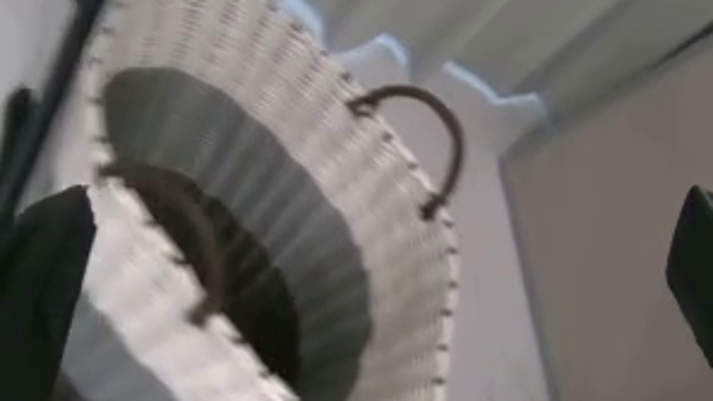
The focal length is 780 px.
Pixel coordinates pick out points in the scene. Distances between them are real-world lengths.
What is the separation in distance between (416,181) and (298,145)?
159mm

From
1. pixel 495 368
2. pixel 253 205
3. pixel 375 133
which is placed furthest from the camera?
pixel 495 368

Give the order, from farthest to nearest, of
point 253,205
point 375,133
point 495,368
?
point 495,368 → point 253,205 → point 375,133

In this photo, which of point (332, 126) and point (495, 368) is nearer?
point (332, 126)

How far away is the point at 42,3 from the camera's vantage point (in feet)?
3.85

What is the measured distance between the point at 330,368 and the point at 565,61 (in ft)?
3.27

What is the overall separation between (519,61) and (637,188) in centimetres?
38.9

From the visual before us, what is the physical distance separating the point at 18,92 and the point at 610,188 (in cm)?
100.0

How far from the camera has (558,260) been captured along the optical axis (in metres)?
1.48

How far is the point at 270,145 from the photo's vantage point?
90.8 cm

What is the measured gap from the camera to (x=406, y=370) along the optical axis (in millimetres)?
746

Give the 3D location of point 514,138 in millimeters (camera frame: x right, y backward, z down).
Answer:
(325, -1638, -129)

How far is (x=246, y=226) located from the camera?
1.00 meters

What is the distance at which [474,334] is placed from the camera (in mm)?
1370

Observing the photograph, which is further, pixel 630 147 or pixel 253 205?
pixel 630 147

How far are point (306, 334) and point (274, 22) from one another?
379 millimetres

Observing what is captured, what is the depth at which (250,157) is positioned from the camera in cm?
93.6

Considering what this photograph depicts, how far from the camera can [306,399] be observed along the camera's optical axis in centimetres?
89.5

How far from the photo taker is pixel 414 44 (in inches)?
61.24

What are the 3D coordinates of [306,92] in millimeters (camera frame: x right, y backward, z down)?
(-55, -839, -115)

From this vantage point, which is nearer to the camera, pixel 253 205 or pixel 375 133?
pixel 375 133

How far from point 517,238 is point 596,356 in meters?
0.29

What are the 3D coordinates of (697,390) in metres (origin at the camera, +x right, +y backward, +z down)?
(0.527, -1.213, 0.294)
